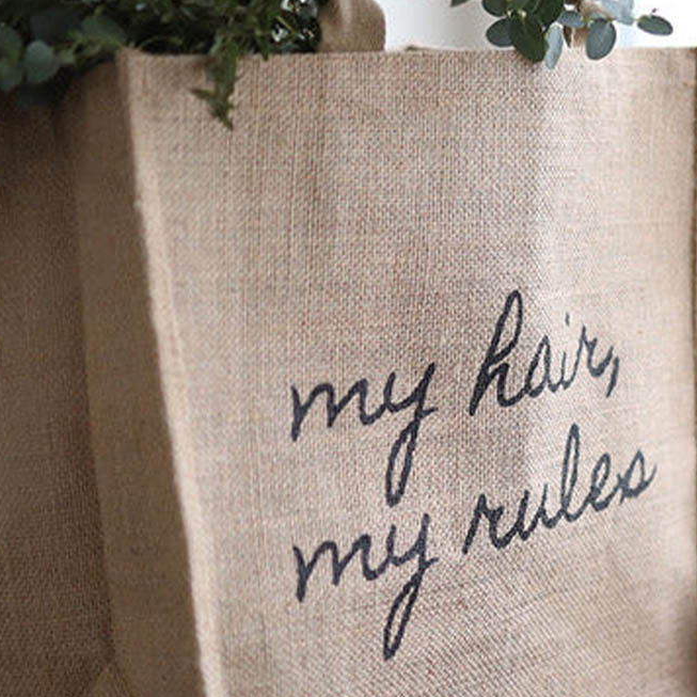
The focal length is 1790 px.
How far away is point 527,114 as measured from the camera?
2.79 feet

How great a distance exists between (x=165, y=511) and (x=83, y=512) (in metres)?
0.08

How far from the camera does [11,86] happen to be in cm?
68

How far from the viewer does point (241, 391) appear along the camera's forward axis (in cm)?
74

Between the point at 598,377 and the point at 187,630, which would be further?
the point at 598,377

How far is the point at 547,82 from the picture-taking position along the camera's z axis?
2.82ft

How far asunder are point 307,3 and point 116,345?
0.18 m

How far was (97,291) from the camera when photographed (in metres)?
0.73

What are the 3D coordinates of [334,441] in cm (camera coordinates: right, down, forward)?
(-1, 4, 78)

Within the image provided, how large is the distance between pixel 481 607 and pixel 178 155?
267 millimetres

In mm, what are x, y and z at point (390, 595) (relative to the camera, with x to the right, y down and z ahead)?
(19, 110, 795)

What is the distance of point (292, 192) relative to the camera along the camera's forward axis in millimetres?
757

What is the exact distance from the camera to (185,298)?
0.72 m

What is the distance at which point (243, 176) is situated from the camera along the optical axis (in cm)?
74

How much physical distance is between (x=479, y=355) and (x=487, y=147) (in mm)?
97

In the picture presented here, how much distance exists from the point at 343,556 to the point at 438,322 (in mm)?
117

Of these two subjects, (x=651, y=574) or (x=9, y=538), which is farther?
(x=651, y=574)

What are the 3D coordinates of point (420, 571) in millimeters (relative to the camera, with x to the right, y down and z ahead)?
(32, 101, 810)

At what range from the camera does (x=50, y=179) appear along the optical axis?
29.9 inches

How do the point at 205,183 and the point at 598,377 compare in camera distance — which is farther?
the point at 598,377
